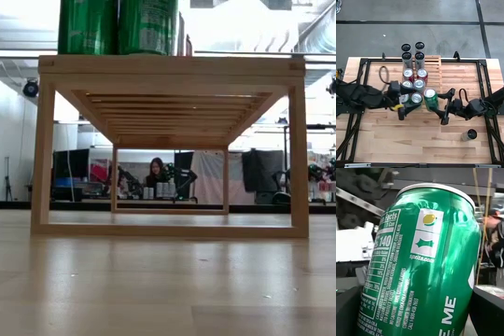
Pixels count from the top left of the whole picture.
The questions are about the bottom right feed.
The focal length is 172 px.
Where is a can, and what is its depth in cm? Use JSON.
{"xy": [420, 274], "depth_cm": 7.7}
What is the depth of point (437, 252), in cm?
7.8
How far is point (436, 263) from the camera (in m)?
0.08
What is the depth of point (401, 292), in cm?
7.6
